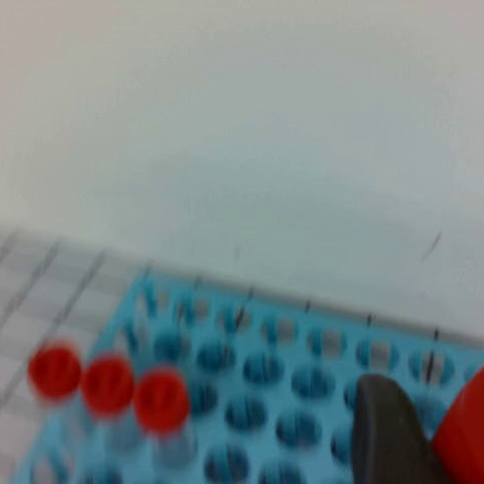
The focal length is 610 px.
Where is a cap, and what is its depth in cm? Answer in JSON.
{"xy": [161, 402], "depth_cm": 31.9}
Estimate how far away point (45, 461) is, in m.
0.360
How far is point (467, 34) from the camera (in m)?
0.301
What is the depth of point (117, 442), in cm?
35.5
